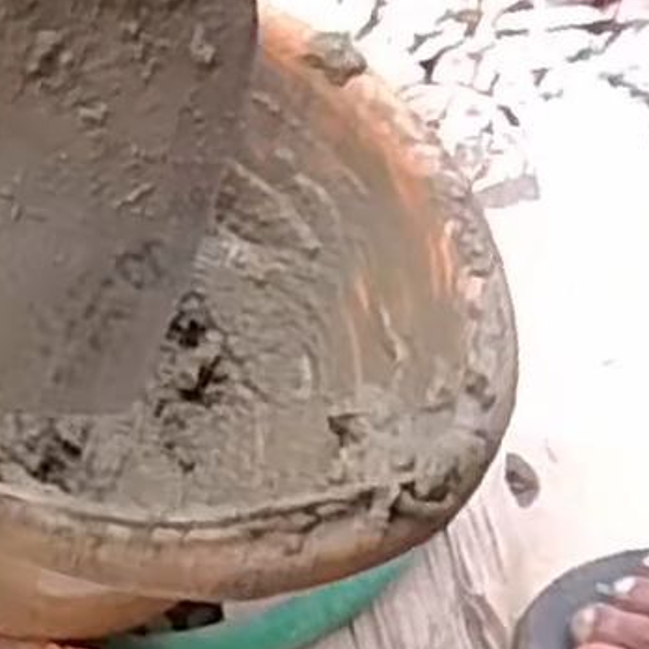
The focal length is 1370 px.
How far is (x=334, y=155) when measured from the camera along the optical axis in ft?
1.705

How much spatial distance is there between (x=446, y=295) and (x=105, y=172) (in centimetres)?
15.2

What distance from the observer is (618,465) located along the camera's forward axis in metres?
0.602

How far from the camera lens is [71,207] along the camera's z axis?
14.17 inches

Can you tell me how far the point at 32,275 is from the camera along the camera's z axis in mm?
357

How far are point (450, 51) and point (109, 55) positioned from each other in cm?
45.5

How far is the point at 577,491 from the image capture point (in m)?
0.593

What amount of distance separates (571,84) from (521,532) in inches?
11.97

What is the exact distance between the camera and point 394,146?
1.651ft

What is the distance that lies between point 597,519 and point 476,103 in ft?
0.881

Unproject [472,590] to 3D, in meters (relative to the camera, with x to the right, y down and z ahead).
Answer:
(0.058, 0.104, 0.558)

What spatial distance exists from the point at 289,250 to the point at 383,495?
16.8 cm

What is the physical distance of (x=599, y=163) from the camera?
2.415 feet

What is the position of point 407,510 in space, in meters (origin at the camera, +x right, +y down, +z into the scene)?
(0.023, 0.051, 0.392)

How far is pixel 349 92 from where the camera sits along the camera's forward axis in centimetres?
51.2

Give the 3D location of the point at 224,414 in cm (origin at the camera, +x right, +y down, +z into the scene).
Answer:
(-3.9, 3.5, 54.1)

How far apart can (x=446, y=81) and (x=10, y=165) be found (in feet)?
1.500

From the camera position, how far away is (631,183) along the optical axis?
2.366 ft
